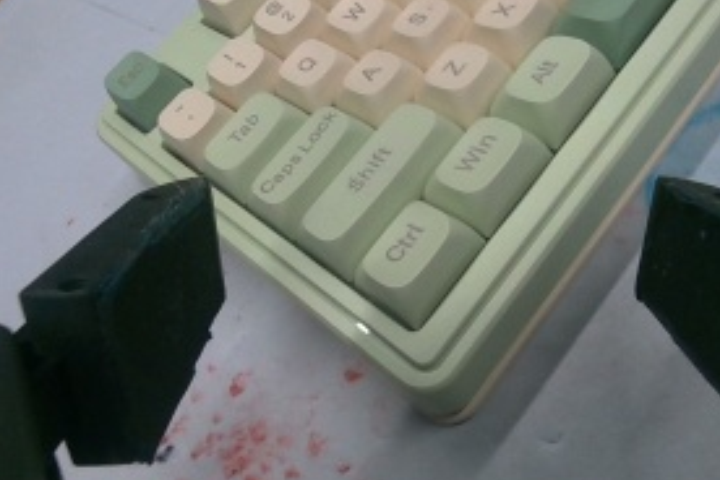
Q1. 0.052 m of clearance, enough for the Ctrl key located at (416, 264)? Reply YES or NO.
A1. YES

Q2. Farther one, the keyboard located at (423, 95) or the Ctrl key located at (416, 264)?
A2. the keyboard

